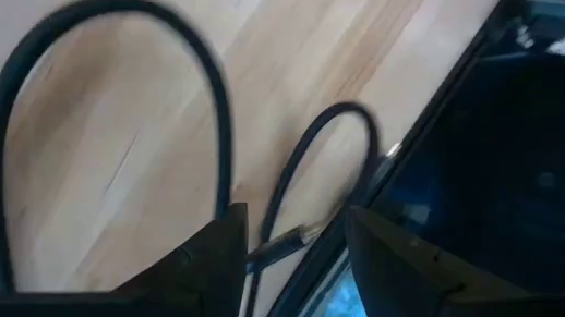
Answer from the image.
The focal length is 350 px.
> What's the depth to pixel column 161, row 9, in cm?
11.8 cm.
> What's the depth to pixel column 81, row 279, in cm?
14.6 cm.
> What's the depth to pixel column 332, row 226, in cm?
23.8 cm.
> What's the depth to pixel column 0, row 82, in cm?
9.8 cm.
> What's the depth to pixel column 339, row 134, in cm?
20.8 cm.
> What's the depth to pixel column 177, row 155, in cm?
14.8 cm.
